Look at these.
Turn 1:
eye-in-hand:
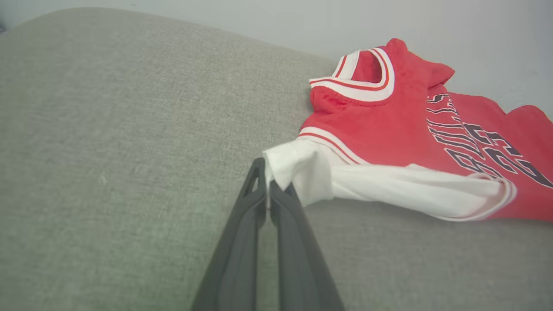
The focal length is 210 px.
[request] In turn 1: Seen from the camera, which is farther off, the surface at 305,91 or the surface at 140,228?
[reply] the surface at 305,91
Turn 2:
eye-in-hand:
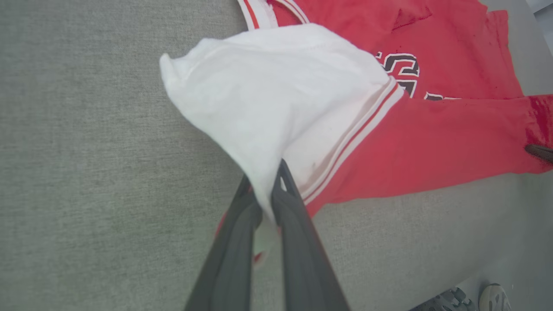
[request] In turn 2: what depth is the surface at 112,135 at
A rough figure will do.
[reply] 14 centimetres
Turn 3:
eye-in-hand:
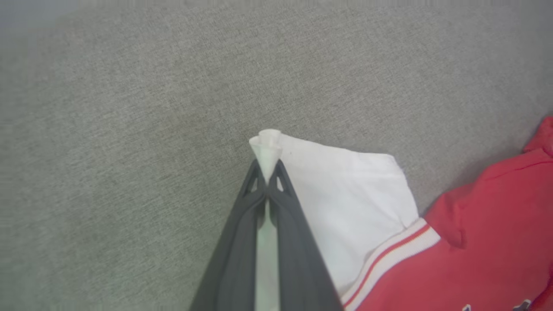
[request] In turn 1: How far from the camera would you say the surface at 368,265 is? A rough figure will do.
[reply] 13 centimetres
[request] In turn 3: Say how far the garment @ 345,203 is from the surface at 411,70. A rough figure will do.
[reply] 14 centimetres
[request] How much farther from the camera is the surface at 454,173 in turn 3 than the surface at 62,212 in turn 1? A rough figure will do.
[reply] 7 centimetres
